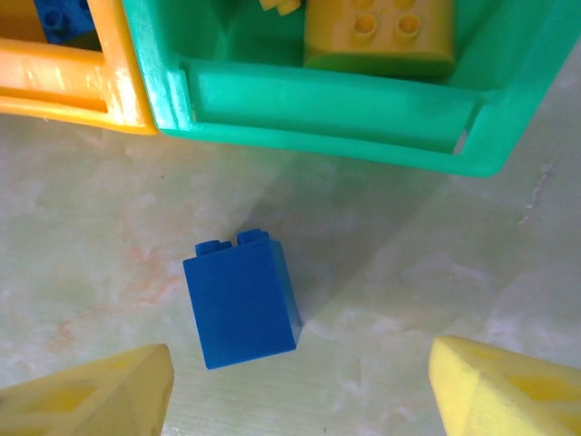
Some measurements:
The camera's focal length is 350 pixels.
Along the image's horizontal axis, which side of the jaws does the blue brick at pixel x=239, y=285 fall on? left
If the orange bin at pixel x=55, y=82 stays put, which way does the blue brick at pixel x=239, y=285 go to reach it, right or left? left
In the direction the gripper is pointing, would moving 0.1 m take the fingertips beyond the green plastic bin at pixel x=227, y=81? yes
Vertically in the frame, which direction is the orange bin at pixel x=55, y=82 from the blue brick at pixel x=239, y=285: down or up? up
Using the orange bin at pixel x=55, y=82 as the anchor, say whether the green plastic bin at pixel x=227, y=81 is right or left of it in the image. right
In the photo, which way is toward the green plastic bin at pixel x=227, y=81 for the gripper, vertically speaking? up
